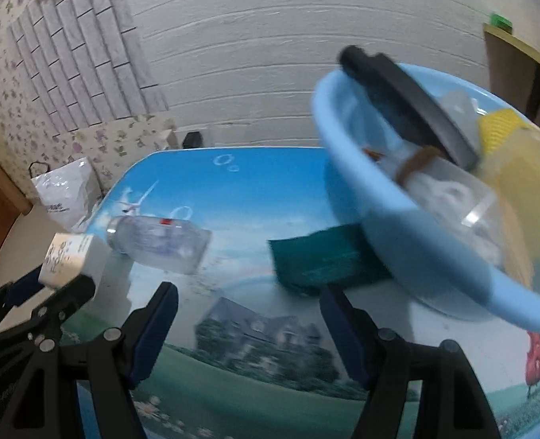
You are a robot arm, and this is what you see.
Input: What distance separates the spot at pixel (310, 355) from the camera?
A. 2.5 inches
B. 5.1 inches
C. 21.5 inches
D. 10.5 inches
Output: B
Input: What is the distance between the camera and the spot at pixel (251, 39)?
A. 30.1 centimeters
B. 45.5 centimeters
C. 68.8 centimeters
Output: B
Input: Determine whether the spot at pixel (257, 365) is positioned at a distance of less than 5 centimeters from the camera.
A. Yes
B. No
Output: B
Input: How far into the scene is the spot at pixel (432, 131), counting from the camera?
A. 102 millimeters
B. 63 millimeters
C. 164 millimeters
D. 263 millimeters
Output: A
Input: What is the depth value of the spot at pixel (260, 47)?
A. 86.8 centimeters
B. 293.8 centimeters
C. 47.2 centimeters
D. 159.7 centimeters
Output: C
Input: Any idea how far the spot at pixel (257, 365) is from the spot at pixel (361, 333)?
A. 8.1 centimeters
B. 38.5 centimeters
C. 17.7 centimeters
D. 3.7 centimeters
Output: A
